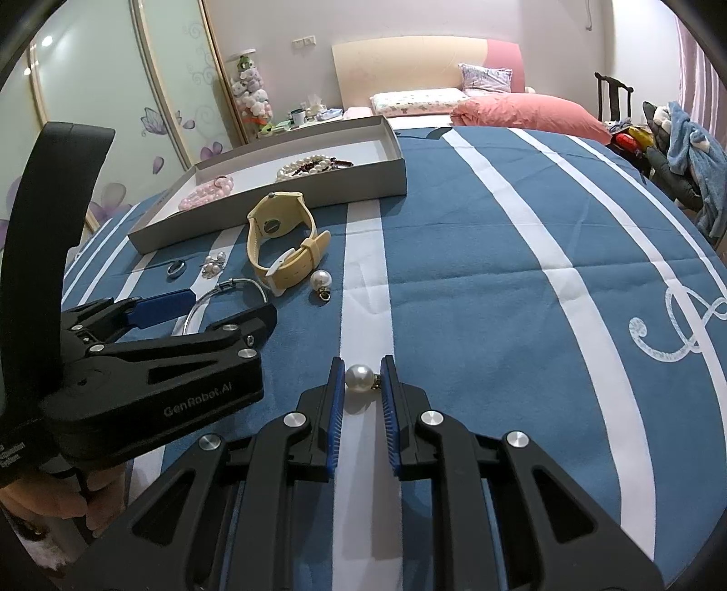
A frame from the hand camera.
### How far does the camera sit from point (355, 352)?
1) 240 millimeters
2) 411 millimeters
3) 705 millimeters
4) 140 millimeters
4)

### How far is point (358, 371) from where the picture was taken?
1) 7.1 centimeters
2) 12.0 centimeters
2)

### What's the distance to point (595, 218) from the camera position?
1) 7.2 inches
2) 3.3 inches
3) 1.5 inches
1)

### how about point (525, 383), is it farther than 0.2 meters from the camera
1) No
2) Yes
1)

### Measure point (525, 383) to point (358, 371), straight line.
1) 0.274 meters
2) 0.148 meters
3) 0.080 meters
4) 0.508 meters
3)

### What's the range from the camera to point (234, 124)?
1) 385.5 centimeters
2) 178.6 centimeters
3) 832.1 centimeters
2)

